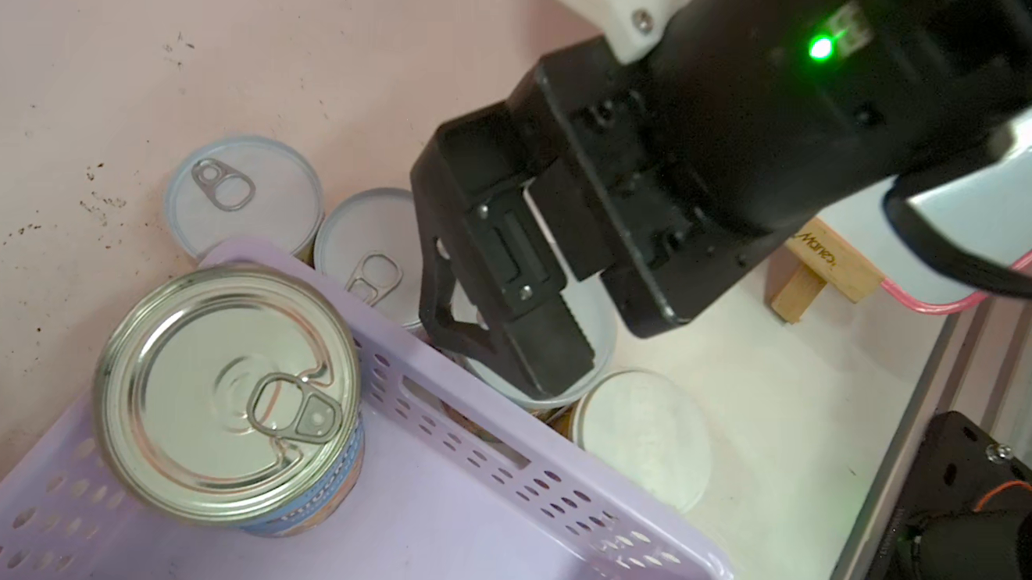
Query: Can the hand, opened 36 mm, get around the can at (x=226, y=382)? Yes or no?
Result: no
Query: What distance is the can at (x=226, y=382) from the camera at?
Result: 18.0 cm
